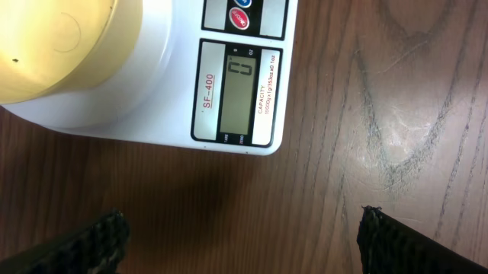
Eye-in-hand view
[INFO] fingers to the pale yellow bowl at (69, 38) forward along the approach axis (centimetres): 9.0
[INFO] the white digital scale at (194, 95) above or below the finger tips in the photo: above
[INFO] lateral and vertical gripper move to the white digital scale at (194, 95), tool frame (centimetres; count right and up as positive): [-3.4, 2.4]
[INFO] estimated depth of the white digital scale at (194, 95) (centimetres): 16.5
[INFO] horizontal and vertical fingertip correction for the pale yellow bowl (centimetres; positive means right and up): [-10.7, 6.1]
